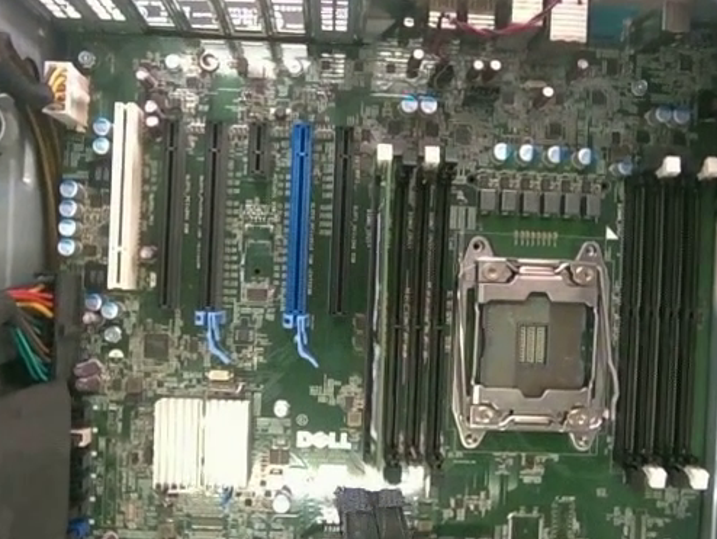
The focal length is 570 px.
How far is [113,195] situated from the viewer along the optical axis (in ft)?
0.853

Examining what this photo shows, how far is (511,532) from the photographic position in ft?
0.917

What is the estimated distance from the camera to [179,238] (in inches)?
10.73

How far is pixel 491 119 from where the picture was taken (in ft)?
0.942

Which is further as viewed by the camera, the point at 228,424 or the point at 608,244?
the point at 608,244

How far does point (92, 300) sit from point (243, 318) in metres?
0.071

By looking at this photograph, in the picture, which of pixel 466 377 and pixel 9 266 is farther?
pixel 466 377

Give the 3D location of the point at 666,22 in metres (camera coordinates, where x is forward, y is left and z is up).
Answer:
(0.268, -0.141, 0.113)

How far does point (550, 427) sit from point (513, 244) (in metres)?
0.091

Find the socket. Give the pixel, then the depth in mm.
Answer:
(527, 339), 281 mm

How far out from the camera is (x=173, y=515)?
270 millimetres

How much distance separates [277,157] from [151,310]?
3.78 inches

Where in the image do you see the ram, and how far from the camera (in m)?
(383, 302), 0.276 m

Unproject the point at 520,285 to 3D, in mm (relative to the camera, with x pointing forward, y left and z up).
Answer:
(276, -78, -8)

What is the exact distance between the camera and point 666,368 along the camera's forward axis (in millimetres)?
284

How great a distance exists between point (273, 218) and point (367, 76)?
0.275 feet

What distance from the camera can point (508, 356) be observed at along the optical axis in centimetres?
28.0

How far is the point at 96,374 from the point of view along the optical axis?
0.882 feet
